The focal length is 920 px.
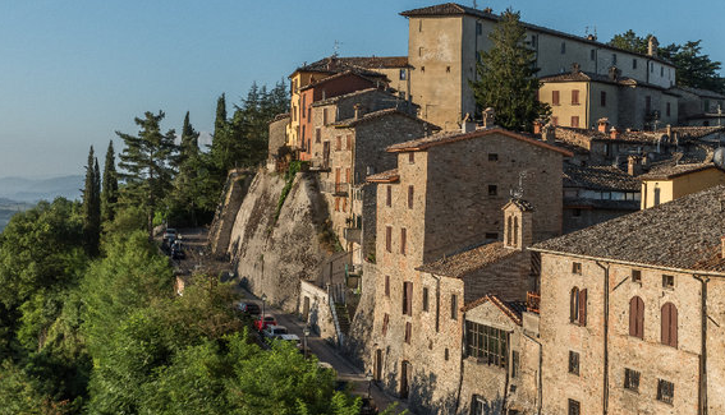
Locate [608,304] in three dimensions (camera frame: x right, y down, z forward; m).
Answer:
(8.43, 3.33, 31.12)

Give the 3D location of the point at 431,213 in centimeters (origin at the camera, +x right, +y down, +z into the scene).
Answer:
(326, 30, 4345)

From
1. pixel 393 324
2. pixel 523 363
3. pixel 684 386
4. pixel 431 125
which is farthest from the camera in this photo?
pixel 431 125

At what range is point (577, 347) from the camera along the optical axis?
107ft

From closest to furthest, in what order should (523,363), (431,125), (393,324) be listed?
(523,363) < (393,324) < (431,125)

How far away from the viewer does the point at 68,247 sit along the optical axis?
7130cm

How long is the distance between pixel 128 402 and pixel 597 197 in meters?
24.1

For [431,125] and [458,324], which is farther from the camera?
[431,125]

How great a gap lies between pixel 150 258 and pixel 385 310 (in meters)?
14.8

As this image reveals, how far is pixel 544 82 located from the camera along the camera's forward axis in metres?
71.7

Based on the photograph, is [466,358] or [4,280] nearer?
[466,358]

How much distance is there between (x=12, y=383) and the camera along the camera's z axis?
47404mm

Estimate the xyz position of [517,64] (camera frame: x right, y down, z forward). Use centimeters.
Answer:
(1084, -1002, 6457)

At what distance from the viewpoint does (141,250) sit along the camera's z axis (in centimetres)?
5426

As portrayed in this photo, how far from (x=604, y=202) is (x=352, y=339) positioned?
1586cm

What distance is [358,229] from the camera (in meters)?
55.1

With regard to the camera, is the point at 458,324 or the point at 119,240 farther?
the point at 119,240

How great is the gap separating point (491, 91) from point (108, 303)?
99.0 ft

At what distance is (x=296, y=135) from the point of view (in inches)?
2903

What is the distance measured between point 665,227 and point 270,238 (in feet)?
130

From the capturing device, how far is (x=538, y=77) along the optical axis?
2938 inches

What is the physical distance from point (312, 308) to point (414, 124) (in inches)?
526

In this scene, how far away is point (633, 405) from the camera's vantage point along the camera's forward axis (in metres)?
29.8
